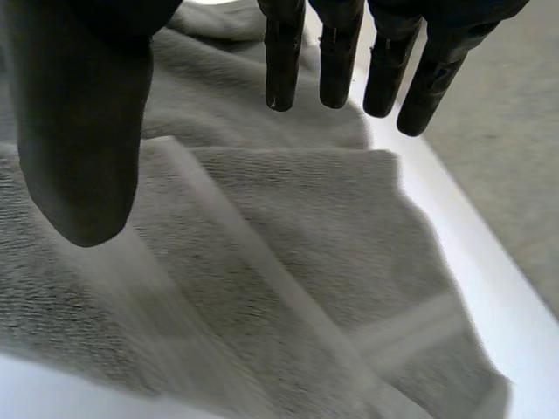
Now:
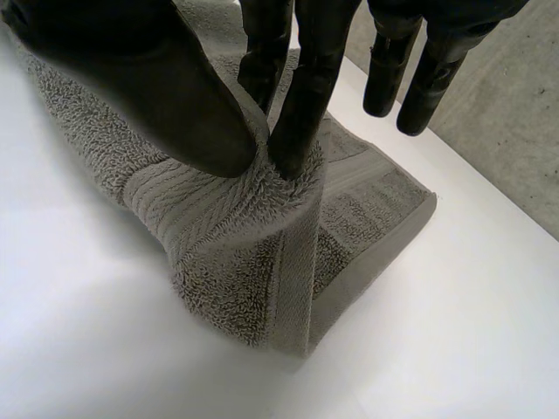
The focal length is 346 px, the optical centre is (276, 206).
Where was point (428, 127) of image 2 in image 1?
[508, 255]
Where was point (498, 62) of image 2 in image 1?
out of view
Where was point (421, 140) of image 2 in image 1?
[498, 274]
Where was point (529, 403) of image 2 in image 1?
out of view
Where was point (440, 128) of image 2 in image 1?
[523, 261]
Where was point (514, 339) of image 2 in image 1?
out of view
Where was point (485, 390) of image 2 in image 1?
out of view
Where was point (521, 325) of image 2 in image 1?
out of view
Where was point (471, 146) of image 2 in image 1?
out of view
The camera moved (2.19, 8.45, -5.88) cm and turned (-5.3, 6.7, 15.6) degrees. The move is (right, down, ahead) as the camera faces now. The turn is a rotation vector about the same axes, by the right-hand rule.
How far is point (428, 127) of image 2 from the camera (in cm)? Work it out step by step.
Match in image 1: (508, 255)
Lens distortion: small
With the camera's turn undone = (508, 255) rotated by (5.3, -6.7, -15.6) degrees = (454, 166)
Disparity in y = 166 - 127 = 39 px
Pixels from centre = 166 - 206 = -40 px
Depth = (focal length · move down - pixels from centre · move ahead) / disparity = (346 · 8.45 - (-40) · (-5.88)) / 39 = (2923.7 - 235.2) / 39 = 2688.5 / 39 = 68.9 cm
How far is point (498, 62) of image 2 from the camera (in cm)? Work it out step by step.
Match in image 1: out of view, so can't triangulate
Estimated depth ≈ 58.3 cm
